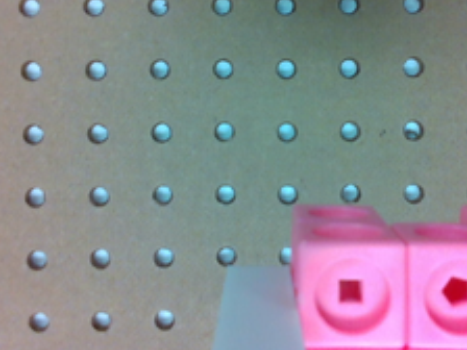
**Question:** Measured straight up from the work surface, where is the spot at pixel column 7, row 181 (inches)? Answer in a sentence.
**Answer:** Relative to the work surface, the height of the spot at pixel column 7, row 181 is 0.0 inches.

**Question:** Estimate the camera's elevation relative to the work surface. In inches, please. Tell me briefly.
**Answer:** The camera is 10.1 inches above the work surface.

